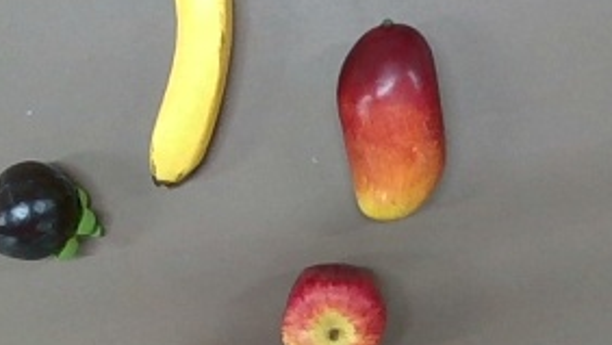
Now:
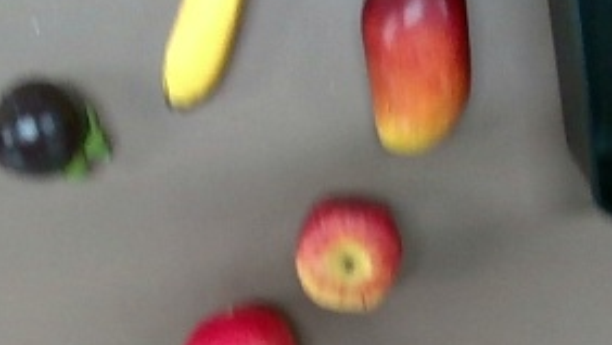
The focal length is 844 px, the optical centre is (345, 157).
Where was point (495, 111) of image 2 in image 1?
[473, 178]
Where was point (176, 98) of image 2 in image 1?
[163, 176]
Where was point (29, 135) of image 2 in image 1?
[21, 214]
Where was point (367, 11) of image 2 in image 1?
[342, 86]
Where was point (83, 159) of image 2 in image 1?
[75, 238]
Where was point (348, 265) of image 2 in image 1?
[333, 333]
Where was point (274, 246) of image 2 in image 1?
[263, 318]
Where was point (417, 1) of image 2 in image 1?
[389, 73]
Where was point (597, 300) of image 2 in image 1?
out of view
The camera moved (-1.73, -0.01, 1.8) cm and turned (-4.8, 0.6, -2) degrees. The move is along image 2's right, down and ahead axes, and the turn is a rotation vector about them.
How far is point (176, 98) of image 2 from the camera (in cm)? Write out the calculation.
Match in image 1: (163, 176)
Lens distortion: small
Corrected for the turn = (163, 176) rotated by (4.8, -0.6, 2) degrees = (154, 99)
Parallax in x = 154 - 176 = -22 px
Pixels from centre = 154 - 345 = -191 px
Depth = (focal length * move right - pixels from centre * move ahead) / parallax = (844 * (-1.73) - (-191) * 1.8) / (-22) = (-1460.12 - (-343.8)) / (-22) = -1116.32 / (-22) = 50.7 cm
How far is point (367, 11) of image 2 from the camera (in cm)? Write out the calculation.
Match in image 1: (342, 86)
Lens distortion: small
Corrected for the turn = (342, 86) rotated by (4.8, -0.6, 2) degrees = (337, 14)
Parallax in x = 337 - 367 = -30 px
Pixels from centre = 337 - 345 = -8 px
Depth = (focal length * move right - pixels from centre * move ahead) / parallax = (844 * (-1.73) - (-8) * 1.8) / (-30) = (-1460.12 - (-14.4)) / (-30) = -1445.72 / (-30) = 48.2 cm
